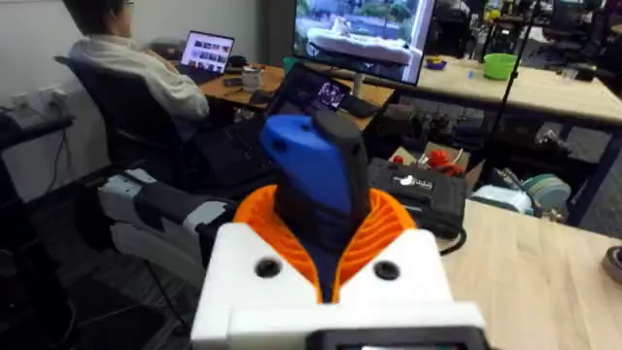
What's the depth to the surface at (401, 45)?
1.368 metres.
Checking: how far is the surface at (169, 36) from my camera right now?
2.303 metres.
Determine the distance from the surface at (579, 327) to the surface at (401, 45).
1.084 metres.
